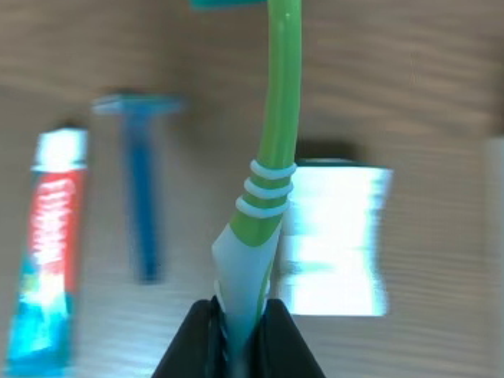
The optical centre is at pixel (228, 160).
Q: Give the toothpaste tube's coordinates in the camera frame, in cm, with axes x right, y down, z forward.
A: [-11.3, 10.4, 27.7]
